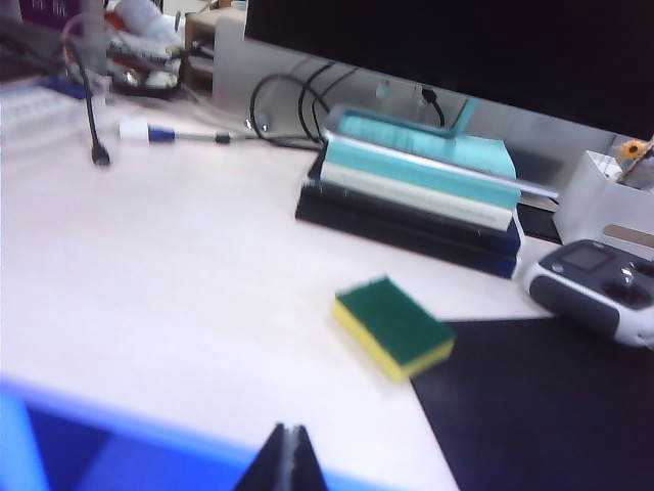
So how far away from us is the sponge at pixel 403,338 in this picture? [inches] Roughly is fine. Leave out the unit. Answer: 17
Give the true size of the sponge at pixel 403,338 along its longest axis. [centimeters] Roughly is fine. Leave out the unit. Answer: 10
